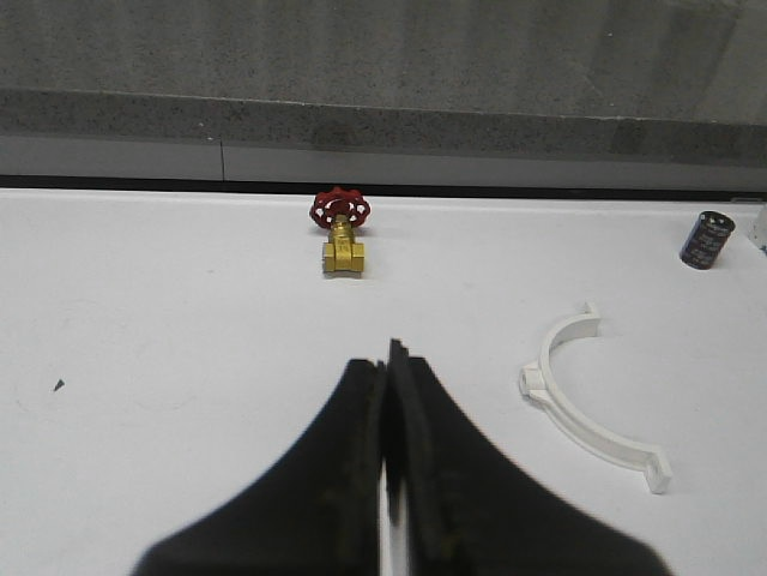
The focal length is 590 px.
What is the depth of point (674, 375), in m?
0.44
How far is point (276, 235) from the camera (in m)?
0.52
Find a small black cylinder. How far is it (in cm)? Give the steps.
Location: (712, 231)
Edge pixels: (694, 266), (720, 214)
Span in pixels = sqrt((720 - 694)**2 + (266 - 214)**2) = 58 px
True span ~ 5.1 cm
Distance = focal length * true span / span in pixels = 590 * 5.1 / 58 = 51.9 cm
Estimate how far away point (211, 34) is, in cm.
62.1
